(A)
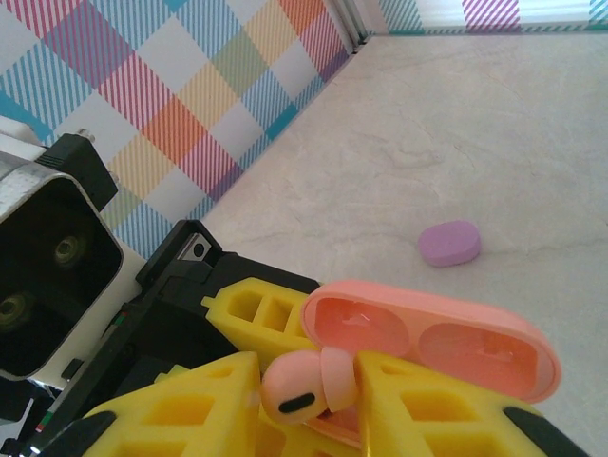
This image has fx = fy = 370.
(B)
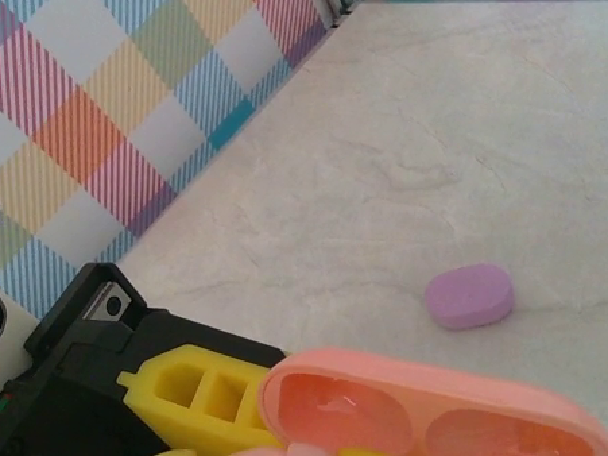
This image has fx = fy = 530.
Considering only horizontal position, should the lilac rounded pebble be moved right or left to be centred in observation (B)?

left

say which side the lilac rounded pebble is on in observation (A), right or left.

right

